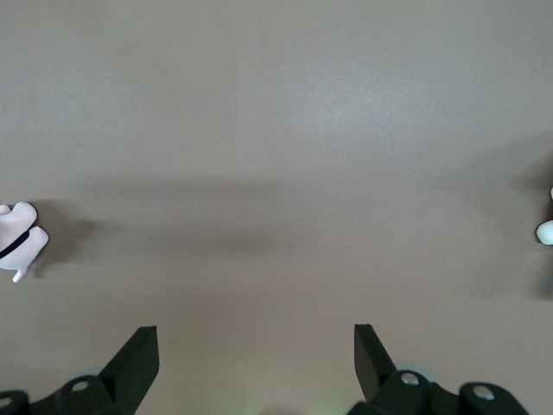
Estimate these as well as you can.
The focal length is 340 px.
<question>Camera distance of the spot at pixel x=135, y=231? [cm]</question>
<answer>61.9 centimeters</answer>
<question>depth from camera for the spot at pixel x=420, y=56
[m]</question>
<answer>0.527 meters</answer>
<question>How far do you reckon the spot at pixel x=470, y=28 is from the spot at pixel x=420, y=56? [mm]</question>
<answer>83 millimeters</answer>
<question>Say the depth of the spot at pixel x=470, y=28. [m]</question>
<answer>0.514 meters</answer>
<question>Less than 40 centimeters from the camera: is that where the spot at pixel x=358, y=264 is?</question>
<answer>Nope</answer>
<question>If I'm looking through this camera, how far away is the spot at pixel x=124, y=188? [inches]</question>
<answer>23.8 inches</answer>
